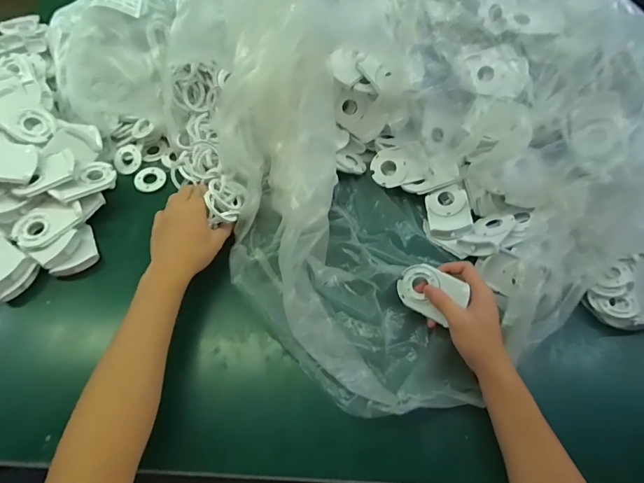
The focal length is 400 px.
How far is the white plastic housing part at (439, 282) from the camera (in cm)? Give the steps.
Edge pixels: (402, 272), (466, 307)
Real size ≈ 9.2 cm
Size in the image = sqrt((466 - 402)^2 + (307 - 272)^2) = 73 px
Depth = focal length * real size / size in the image = 400 * 9.2 / 73 = 50.4 cm
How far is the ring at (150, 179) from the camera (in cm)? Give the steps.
Edge pixels: (133, 179), (166, 179)
Real size ≈ 5.0 cm
Size in the image = 166 - 133 = 33 px
Depth = focal length * real size / size in the image = 400 * 5.0 / 33 = 60.6 cm
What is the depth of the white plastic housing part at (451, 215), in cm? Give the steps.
Edge pixels: (441, 189), (453, 238)
Real size ≈ 7.4 cm
Size in the image = sqrt((453 - 441)^2 + (238 - 189)^2) = 50 px
Depth = focal length * real size / size in the image = 400 * 7.4 / 50 = 59.2 cm
